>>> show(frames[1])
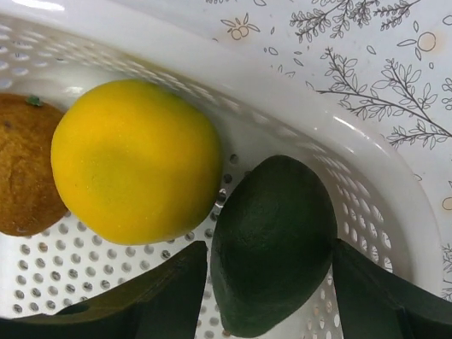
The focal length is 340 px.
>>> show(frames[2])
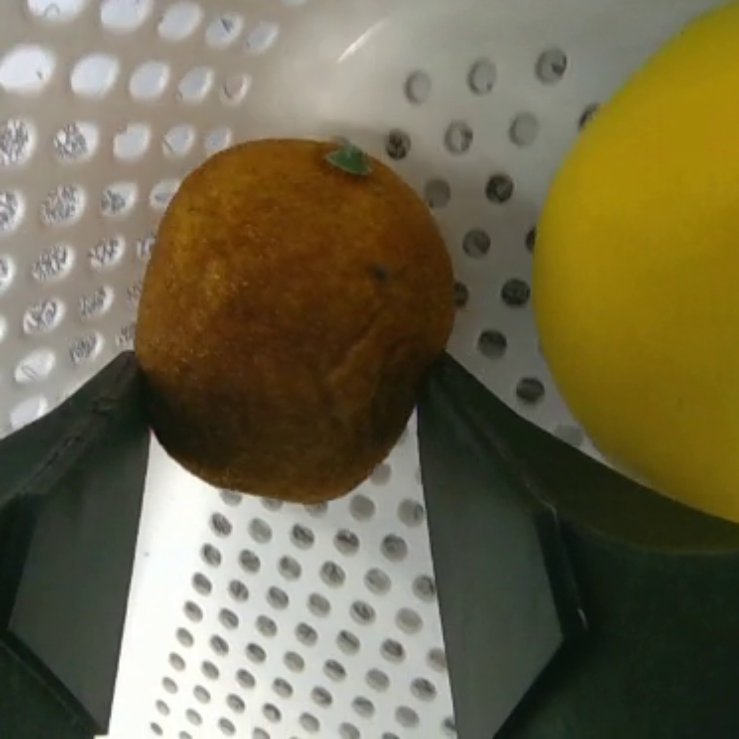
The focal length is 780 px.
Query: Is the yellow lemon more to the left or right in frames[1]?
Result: Left.
